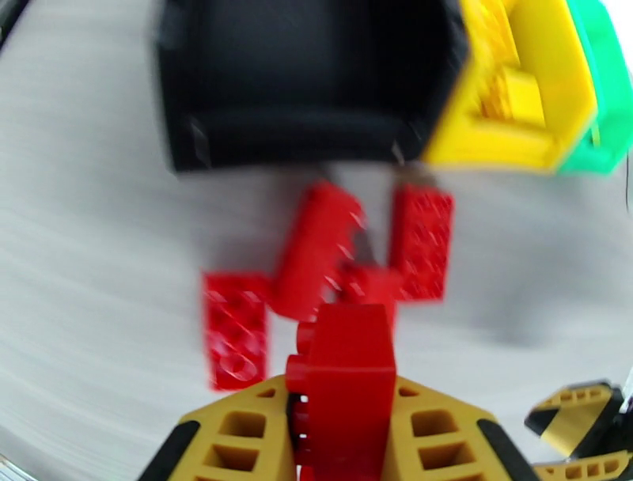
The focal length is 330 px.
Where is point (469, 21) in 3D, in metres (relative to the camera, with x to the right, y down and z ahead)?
(0.063, -0.093, 0.112)

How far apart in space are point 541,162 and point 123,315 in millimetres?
275

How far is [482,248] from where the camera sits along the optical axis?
0.221 metres

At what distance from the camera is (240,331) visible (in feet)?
0.494

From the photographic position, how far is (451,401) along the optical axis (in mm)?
69

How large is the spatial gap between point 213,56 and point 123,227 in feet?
0.342

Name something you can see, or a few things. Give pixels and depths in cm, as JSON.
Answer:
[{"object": "thick red lego", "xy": [348, 356], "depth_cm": 6.7}, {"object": "black container", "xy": [308, 87], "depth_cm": 17.3}, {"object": "yellow container", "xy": [546, 119], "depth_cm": 18.5}]

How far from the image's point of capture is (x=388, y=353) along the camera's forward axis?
67 millimetres

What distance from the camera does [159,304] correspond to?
158mm

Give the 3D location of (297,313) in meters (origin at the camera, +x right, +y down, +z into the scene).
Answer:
(-0.013, 0.036, 0.150)

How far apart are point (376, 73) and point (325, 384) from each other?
0.568ft

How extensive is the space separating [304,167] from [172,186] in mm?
71

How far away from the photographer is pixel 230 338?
149 mm

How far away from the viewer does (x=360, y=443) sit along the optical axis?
0.064m

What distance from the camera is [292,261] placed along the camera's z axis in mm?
151

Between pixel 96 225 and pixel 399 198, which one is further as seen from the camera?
pixel 399 198

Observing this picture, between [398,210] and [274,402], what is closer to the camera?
[274,402]
